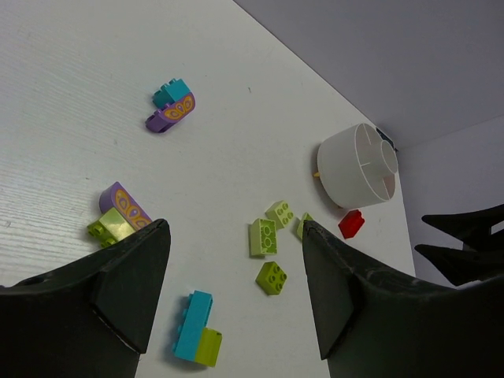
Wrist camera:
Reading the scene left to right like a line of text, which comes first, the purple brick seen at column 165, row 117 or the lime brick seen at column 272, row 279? The purple brick.
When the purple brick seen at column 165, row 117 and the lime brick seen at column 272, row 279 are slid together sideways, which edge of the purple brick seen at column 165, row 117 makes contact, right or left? Right.
